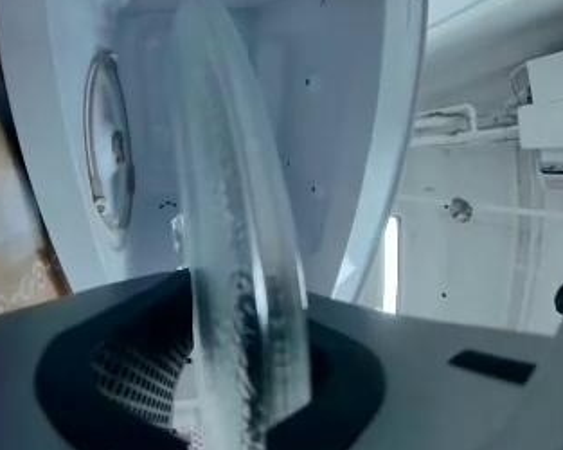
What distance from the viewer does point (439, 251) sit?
3.193m

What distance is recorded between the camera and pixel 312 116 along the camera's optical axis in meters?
0.242

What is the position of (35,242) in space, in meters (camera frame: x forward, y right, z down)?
(0.120, -0.138, 0.019)

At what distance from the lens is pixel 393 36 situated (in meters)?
0.132

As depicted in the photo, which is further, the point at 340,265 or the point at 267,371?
the point at 340,265

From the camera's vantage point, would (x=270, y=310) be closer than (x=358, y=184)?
Yes

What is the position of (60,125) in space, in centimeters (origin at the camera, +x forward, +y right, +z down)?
(8.6, -9.4, -3.9)

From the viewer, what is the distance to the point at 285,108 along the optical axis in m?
0.292

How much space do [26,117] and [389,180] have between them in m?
0.217

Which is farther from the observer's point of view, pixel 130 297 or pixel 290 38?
pixel 290 38

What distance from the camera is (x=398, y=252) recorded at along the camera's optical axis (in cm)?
282.8

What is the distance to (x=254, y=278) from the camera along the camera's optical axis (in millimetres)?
83

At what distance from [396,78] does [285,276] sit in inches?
5.36

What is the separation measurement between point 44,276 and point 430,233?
368.4 centimetres

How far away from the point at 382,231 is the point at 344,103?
102 millimetres

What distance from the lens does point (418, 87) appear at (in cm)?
15.6

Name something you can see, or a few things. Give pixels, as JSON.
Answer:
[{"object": "plate", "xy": [232, 229]}]

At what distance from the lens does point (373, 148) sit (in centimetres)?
17.1
